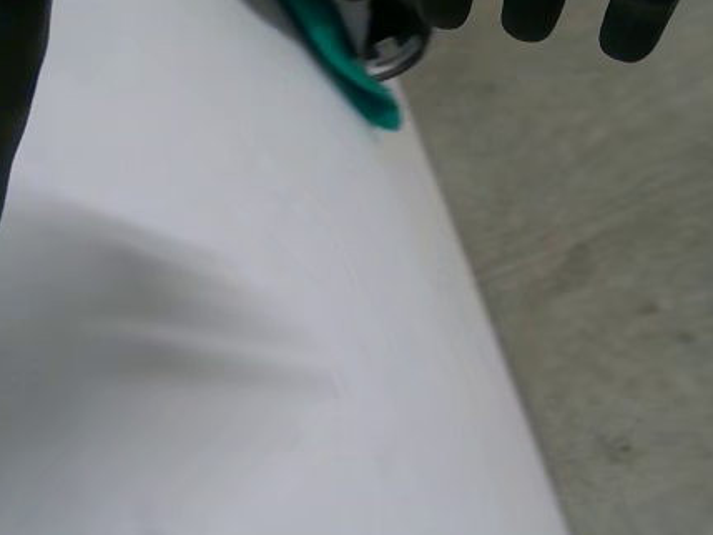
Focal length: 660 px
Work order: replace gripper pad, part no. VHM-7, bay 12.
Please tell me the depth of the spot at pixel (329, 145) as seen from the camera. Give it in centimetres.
approx. 50.5 centimetres

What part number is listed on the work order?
The part number listed is VHM-7.

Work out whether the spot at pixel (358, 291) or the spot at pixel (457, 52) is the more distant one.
the spot at pixel (457, 52)

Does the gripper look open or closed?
It looks open, with black fingers at the top right and a dark part well apart from them at the left edge.

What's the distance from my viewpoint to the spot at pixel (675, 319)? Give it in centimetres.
approx. 62.7 centimetres

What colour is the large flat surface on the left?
The large flat surface is white.

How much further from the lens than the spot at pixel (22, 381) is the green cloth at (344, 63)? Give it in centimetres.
approx. 35.6 centimetres

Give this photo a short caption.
Wrist-camera view of a table edge

